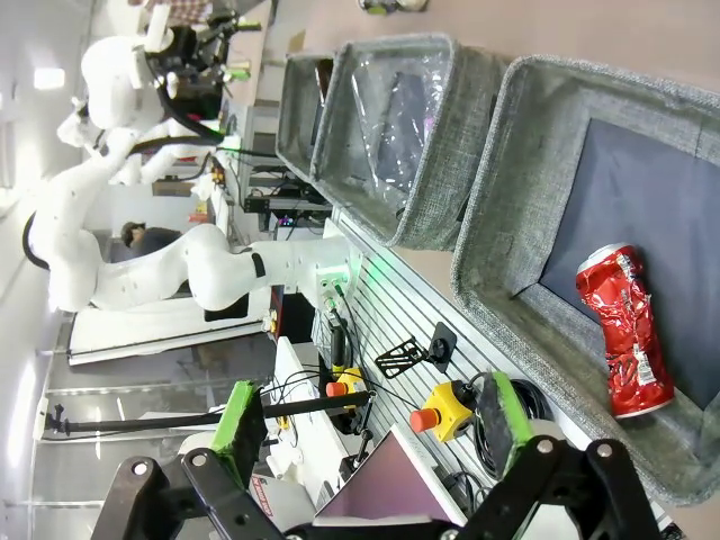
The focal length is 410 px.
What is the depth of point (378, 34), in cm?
60.8
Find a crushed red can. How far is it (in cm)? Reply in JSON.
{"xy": [626, 336], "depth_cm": 24.7}
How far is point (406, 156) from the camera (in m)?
0.548
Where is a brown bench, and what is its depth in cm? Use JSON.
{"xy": [586, 28], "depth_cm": 28.7}
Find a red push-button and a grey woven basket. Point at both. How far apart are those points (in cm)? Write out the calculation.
Red push-button: pixel (422, 420), depth ≈ 63.7 cm
Grey woven basket: pixel (495, 203), depth ≈ 34.1 cm
Difference across the image ≈ 29.9 cm
Depth difference = 63.7 − 34.1 = 29.6 cm
Total distance = √(difference across the image² + depth difference²) = √(29.9² + 29.6²) = 42.1 cm
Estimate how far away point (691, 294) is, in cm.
23.0
